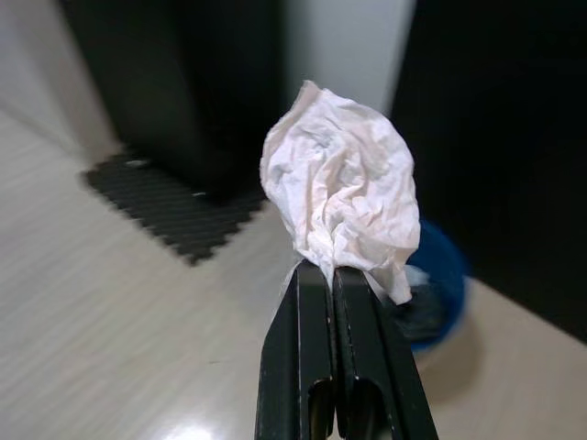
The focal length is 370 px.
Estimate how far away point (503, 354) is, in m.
0.880
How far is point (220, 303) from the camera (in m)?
0.941
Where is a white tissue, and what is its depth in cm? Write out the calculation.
Position in the image: (337, 164)
Opposite edges: (261, 178), (416, 201)
Size in the image = √((416 - 261)² + (201 - 178)²) = 157 px
Real size ≈ 5.3 cm
Distance from the camera = focal length · real size / size in the image = 370 · 5.3 / 157 = 12.5 cm
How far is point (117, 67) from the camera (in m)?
0.933
